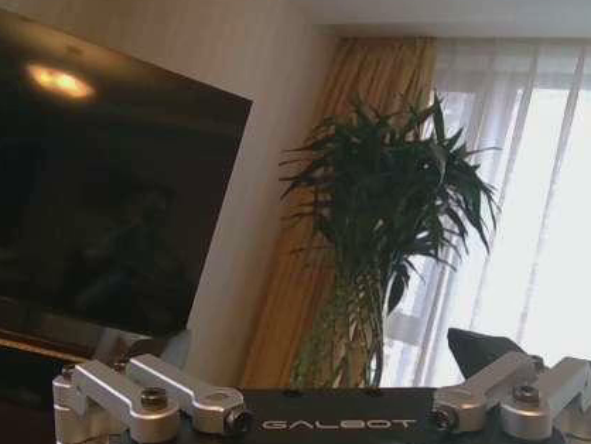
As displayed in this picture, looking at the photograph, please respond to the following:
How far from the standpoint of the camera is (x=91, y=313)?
1.863 m

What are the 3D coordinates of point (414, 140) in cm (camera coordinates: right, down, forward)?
(36.3, -24.9, 169.0)

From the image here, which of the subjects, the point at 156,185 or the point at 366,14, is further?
the point at 366,14

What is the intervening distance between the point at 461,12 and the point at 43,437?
2.166 m

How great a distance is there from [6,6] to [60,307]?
4.419 feet

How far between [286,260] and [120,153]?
1.041 metres

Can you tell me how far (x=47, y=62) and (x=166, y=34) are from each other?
72.8 cm

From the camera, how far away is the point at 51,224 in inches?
72.26

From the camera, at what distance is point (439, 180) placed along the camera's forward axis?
1.643 m

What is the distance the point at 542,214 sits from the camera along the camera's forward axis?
7.525ft

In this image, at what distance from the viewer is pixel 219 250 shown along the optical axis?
240.1cm

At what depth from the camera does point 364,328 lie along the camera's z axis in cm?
183.9

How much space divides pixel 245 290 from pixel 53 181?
105.7 centimetres

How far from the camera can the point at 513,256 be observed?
2.312 metres

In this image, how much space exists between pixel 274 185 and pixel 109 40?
3.453 ft

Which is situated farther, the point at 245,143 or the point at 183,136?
the point at 245,143

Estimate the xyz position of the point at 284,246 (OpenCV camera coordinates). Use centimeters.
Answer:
(-5.2, 11.6, 269.1)

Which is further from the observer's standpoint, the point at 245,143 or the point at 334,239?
the point at 245,143

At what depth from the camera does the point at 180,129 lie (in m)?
1.962

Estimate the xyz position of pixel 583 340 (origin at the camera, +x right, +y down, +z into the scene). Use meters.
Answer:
(1.088, 0.445, 2.107)

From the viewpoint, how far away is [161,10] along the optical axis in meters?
2.493
